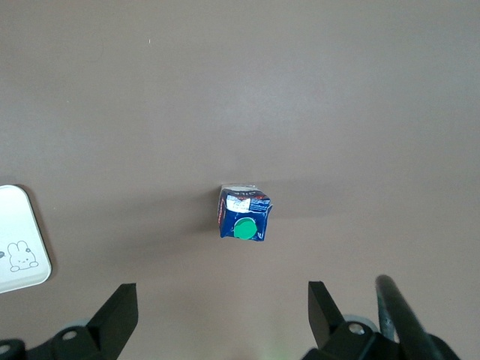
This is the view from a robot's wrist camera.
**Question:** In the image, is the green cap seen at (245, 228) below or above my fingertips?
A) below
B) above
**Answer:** B)

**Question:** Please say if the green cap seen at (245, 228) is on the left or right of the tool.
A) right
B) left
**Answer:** A)

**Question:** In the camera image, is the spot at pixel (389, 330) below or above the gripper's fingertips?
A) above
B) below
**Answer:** B)

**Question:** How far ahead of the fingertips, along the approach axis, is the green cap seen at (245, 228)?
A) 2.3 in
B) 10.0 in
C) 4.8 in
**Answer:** B)

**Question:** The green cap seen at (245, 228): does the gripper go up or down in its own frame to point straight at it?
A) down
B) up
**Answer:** A)

